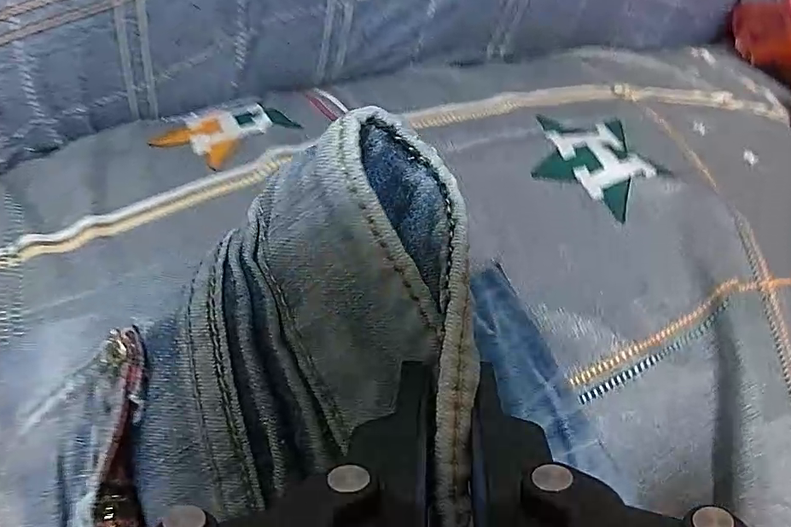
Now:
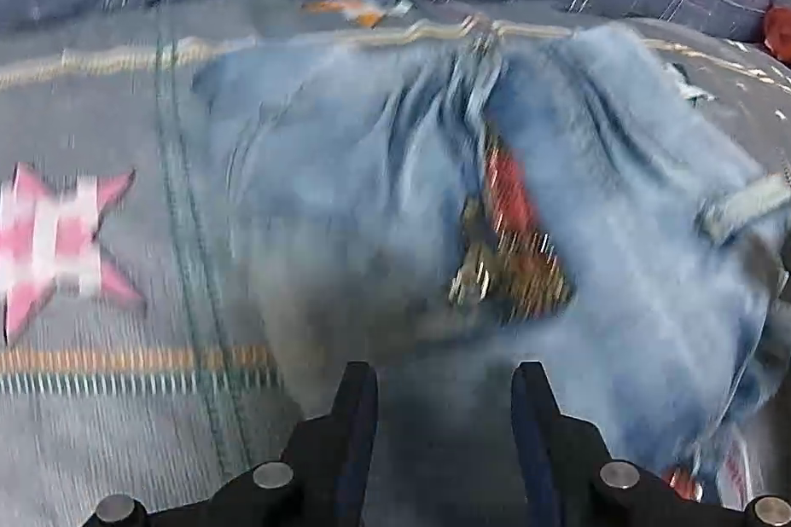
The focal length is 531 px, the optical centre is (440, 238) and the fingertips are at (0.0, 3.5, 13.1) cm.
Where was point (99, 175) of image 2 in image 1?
out of view
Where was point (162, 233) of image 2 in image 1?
[14, 492]
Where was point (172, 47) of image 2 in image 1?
[15, 240]
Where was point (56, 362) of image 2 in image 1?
out of view
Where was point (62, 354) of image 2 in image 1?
out of view
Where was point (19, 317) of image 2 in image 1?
out of view
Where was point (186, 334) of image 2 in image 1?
out of view
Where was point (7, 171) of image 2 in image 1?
out of view
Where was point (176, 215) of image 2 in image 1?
[21, 472]
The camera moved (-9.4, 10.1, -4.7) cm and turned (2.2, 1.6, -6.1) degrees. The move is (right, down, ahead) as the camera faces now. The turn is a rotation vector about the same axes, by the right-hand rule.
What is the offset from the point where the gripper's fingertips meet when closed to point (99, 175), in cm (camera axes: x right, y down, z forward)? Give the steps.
Same point in image 1: out of view, so can't triangulate
Estimated depth ≈ 20.5 cm
Right of the camera ≈ -15.6 cm
Down from the camera ≈ -2.9 cm
Offset = (right, down, depth) - fingertips = (-15.6, -2.9, 20.5) - (0.0, 3.5, 13.1) = (-15.6, -6.4, 7.4) cm
If I closed now, would that point be between the fingertips? no
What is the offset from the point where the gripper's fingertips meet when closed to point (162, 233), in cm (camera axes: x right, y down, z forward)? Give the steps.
Same point in image 1: (14, 492)
Lens distortion: too large to triangulate
Estimated depth ≈ 19.3 cm
Right of the camera ≈ -11.2 cm
Down from the camera ≈ -0.2 cm
Offset = (right, down, depth) - fingertips = (-11.2, -0.2, 19.3) - (0.0, 3.5, 13.1) = (-11.2, -3.7, 6.2) cm
If I closed now, would that point be between the fingertips? no
